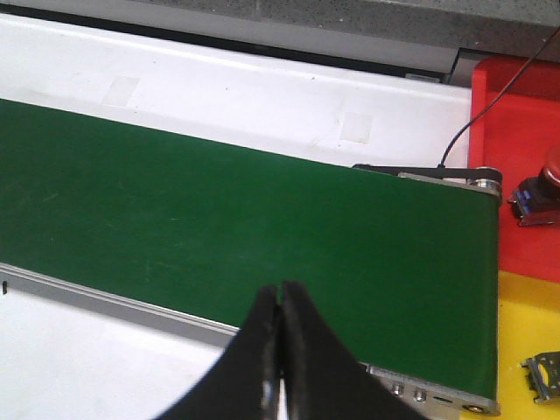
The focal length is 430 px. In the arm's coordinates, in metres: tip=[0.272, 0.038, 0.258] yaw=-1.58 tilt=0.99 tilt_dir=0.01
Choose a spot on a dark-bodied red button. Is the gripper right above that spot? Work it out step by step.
Dark-bodied red button: pixel (535, 187)
Spot straight below the gripper: below the image
Offset right in the image ≈ 0.207 m
Offset up in the image ≈ 0.180 m
Image right, in the arm's axes = (cos(yaw), sin(yaw)) = (cos(-1.58), sin(-1.58)) = (-0.009, -1.000)
Image up, in the arm's axes = (-sin(yaw), cos(yaw)) = (1.000, -0.009)
Move = offset right * image right + offset up * image up = 0.207 * (-0.009, -1.000) + 0.180 * (1.000, -0.009) = (0.178, -0.209) m
New position = tip + move = (0.272, 0.038) + (0.178, -0.209) = (0.450, -0.171) m
Length of the move = sqrt(0.178^2 + (-0.209)^2) = 0.275 m
Lined up (within 0.02 m)? 0.275 >= 0.02, so no
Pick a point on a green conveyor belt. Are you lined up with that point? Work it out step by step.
Green conveyor belt: pixel (220, 227)
Spot straight below the gripper: below the image
Offset right in the image ≈ -0.053 m
Offset up in the image ≈ 0.133 m
Image right, in the arm's axes = (cos(yaw), sin(yaw)) = (cos(-1.58), sin(-1.58)) = (-0.009, -1.000)
Image up, in the arm's axes = (-sin(yaw), cos(yaw)) = (1.000, -0.009)
Move = offset right * image right + offset up * image up = -0.053 * (-0.009, -1.000) + 0.133 * (1.000, -0.009) = (0.133, 0.052) m
New position = tip + move = (0.272, 0.038) + (0.133, 0.052) = (0.405, 0.090) m
Length of the move = sqrt(0.133^2 + 0.052^2) = 0.143 m
Lined up (within 0.02 m)? 0.143 >= 0.02, so no
